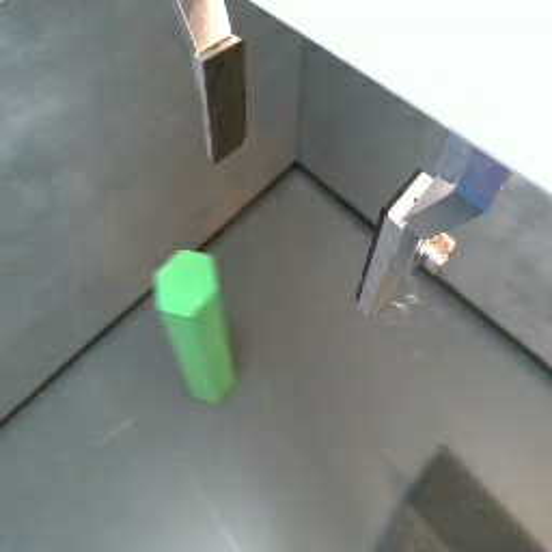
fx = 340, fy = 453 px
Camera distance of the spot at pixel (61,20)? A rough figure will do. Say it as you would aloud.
twenty-eight centimetres

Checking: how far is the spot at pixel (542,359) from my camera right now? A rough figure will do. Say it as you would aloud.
twenty-eight centimetres

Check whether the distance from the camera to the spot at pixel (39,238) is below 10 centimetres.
no

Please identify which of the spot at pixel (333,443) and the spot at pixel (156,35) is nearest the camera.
the spot at pixel (333,443)

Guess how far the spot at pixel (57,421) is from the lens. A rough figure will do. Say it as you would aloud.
twenty-eight centimetres

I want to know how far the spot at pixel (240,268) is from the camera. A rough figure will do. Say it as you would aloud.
thirty-four centimetres

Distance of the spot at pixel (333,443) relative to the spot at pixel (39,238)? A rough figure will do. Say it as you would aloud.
twenty-seven centimetres

